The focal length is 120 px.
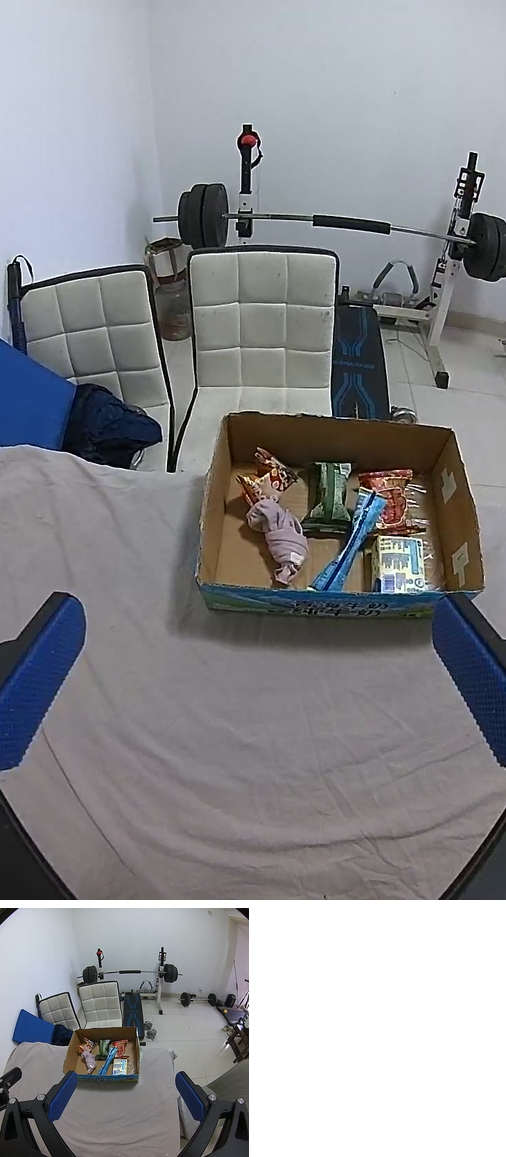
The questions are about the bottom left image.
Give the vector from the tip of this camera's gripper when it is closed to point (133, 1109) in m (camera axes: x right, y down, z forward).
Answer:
(0.042, 0.355, 0.390)

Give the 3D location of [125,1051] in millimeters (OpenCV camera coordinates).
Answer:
(5, 121, 761)

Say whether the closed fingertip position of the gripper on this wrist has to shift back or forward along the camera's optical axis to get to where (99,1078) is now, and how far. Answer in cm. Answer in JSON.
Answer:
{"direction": "forward", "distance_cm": 45.4}

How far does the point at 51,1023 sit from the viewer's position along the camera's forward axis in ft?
4.516

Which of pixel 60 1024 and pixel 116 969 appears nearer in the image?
pixel 60 1024

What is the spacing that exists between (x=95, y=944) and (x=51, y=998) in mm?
1588

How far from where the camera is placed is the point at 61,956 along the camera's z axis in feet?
5.265

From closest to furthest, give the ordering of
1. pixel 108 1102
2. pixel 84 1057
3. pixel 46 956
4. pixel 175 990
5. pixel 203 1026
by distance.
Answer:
pixel 108 1102 → pixel 84 1057 → pixel 46 956 → pixel 203 1026 → pixel 175 990

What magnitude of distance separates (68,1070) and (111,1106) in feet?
1.049

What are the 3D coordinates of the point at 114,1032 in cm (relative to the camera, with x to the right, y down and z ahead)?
(-6.9, 0.3, 76.5)

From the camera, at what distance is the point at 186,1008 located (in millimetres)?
2609

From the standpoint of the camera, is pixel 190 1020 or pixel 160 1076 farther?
pixel 190 1020

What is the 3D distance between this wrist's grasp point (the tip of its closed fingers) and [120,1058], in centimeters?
58.7

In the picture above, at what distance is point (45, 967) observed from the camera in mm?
1261

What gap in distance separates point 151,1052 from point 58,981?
188.7 centimetres

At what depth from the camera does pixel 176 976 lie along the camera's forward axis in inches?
74.56

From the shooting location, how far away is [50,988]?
147.4 cm

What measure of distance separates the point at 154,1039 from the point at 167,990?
1.519 meters

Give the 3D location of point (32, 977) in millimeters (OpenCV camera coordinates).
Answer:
(-1168, -713, 1043)

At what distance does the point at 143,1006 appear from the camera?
8.637 feet

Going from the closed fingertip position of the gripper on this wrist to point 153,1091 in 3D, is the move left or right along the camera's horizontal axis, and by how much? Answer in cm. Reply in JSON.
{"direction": "right", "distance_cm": 15.7}

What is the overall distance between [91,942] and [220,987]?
3502 millimetres

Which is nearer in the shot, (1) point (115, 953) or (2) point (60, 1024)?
(2) point (60, 1024)

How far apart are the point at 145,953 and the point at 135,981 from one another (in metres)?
0.725

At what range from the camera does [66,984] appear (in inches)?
76.09

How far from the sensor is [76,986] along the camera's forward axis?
2.372 metres

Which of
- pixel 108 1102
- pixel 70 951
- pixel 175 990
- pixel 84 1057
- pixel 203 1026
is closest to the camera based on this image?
pixel 108 1102
